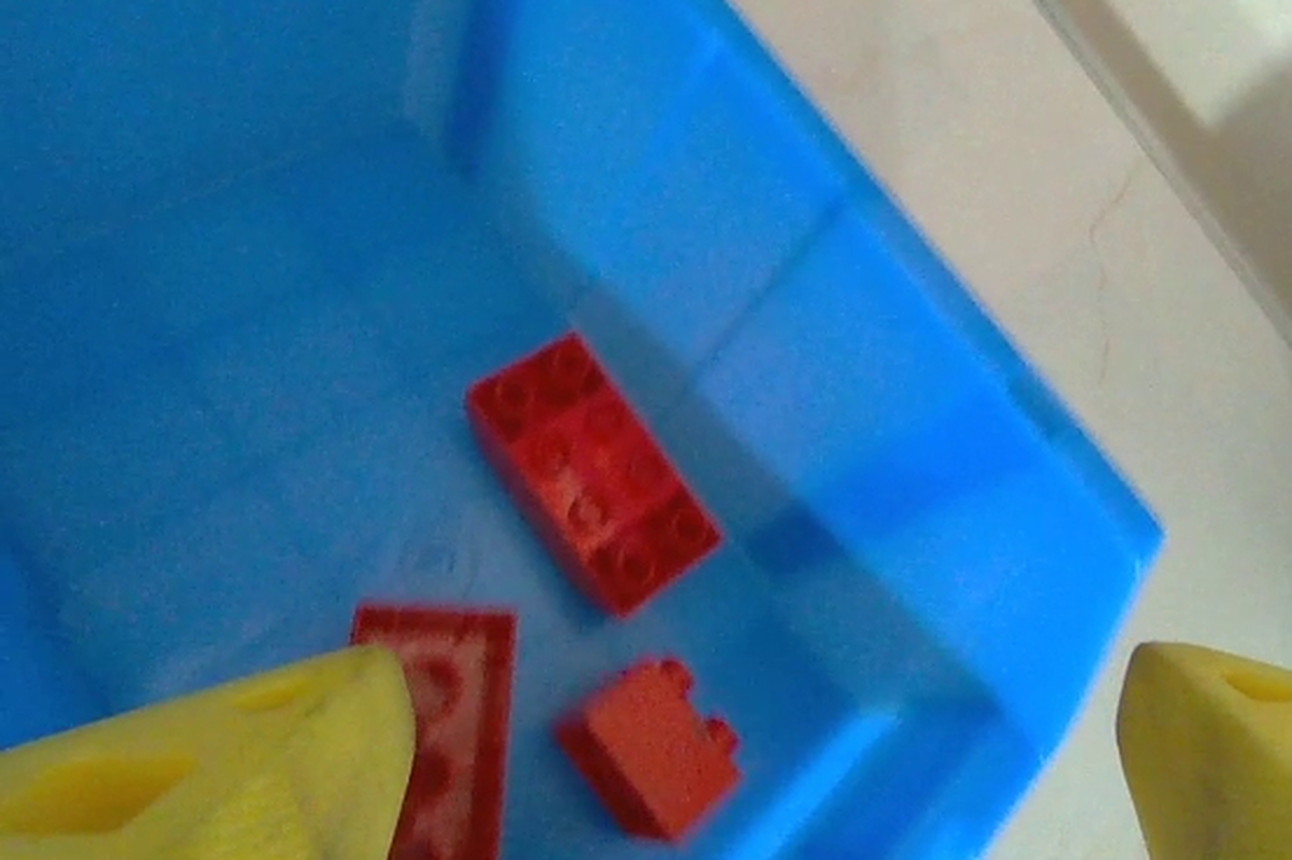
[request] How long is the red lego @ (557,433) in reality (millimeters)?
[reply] Approximately 62 mm.
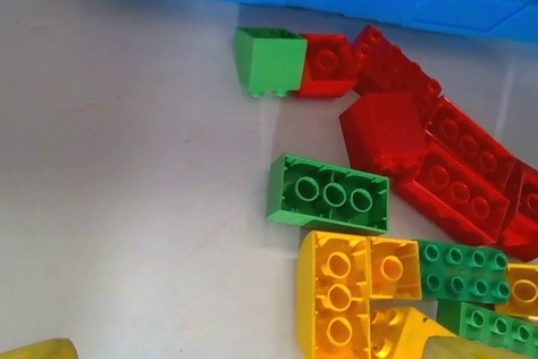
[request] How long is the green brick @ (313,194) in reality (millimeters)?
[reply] Approximately 66 mm.
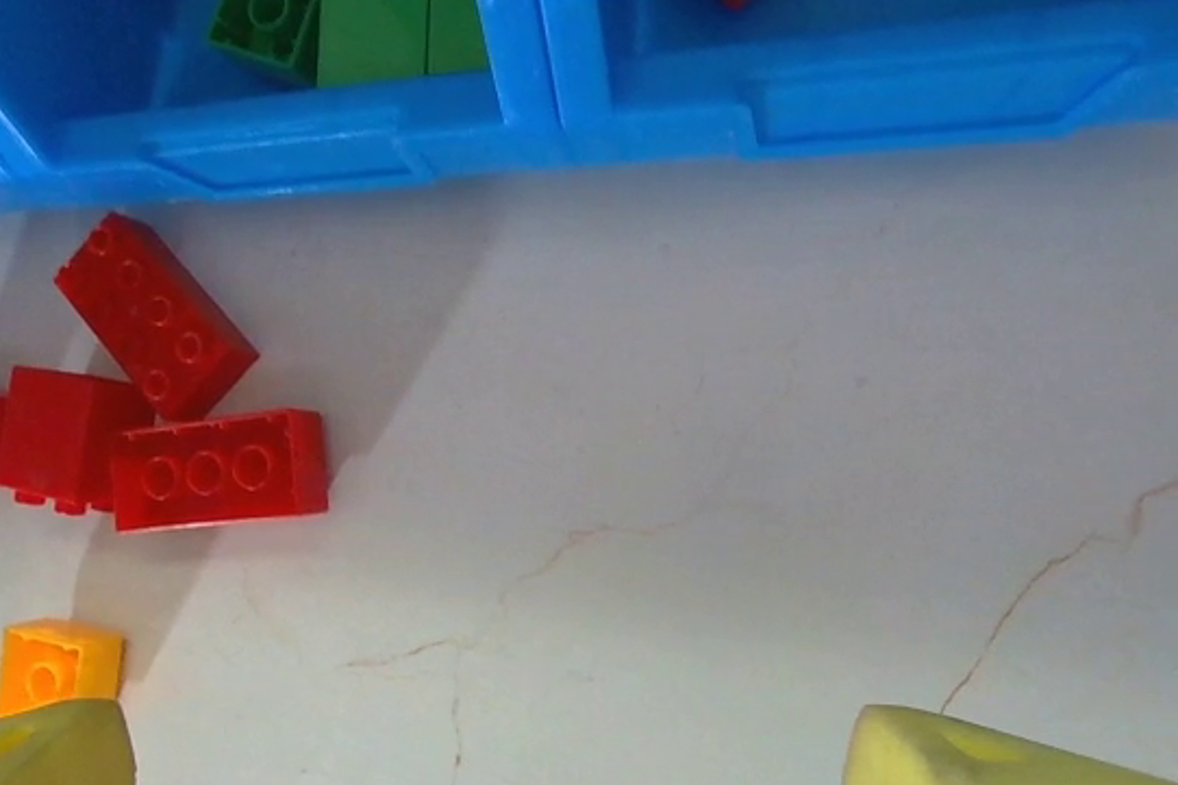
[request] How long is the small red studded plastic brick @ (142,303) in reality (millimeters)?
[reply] Approximately 64 mm.
